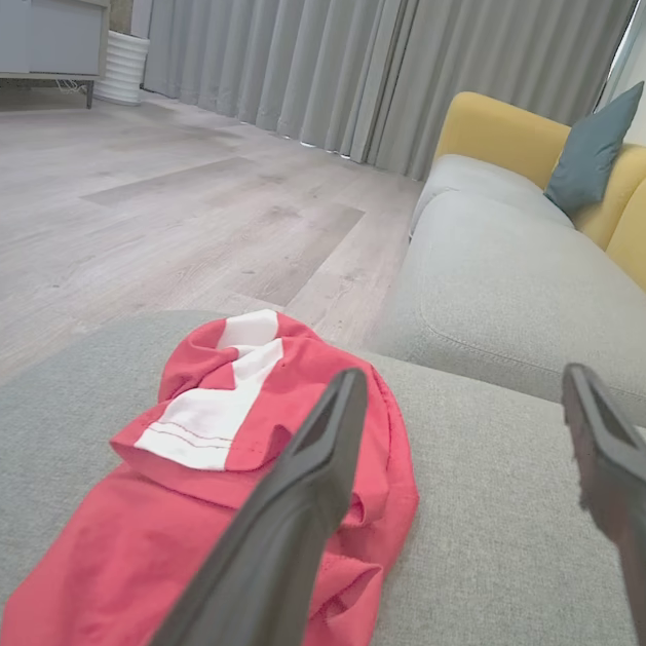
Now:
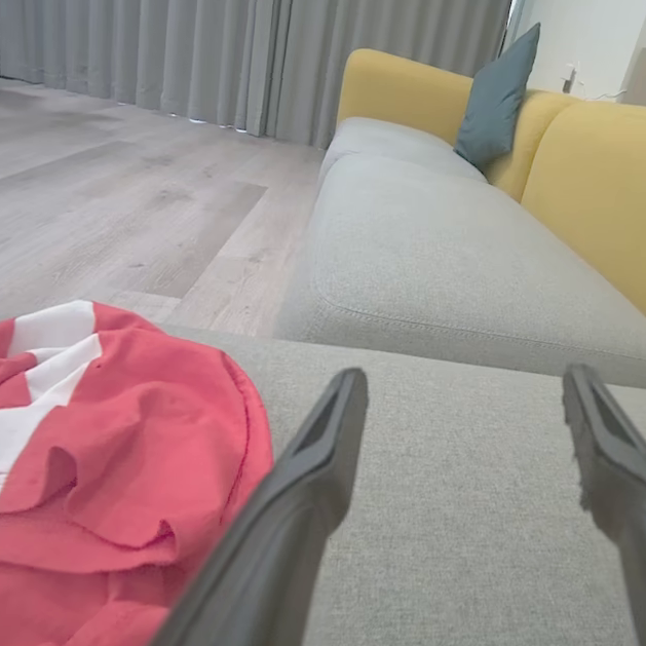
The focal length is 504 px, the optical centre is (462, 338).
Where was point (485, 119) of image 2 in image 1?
[578, 168]
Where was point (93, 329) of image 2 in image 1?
[277, 334]
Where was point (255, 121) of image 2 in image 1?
[358, 149]
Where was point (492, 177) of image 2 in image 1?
[579, 223]
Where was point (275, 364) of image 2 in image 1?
[398, 380]
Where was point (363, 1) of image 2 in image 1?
[472, 47]
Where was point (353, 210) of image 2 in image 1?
[454, 245]
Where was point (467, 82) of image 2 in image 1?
[564, 131]
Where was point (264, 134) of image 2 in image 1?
[365, 161]
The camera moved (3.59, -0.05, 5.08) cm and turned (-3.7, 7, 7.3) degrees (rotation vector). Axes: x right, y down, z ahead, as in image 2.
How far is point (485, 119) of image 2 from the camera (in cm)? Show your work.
Same point in image 1: (578, 168)
Lens distortion: small
Corrected for the turn = (578, 168) rotated by (3.7, -7, -7.3) degrees = (492, 125)
Shift in x = 492 - 485 = 7 px, too small to triangulate
Estimated depth ≈ 181.3 cm
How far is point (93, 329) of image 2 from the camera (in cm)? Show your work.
Same point in image 1: (277, 334)
Lens distortion: too large to triangulate
Estimated depth ≈ 27.1 cm
